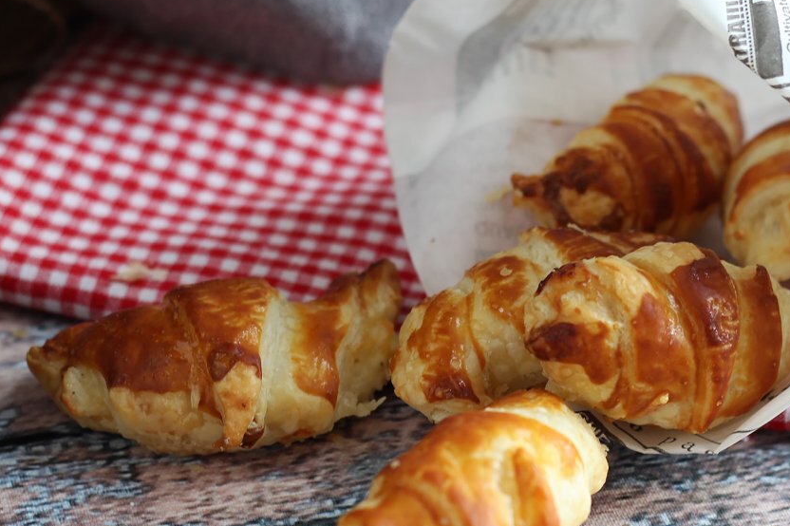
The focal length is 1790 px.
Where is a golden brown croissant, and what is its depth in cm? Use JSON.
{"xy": [226, 363], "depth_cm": 43.2}
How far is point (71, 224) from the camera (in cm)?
54.1
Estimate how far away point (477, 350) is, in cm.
43.8
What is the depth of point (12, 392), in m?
0.486
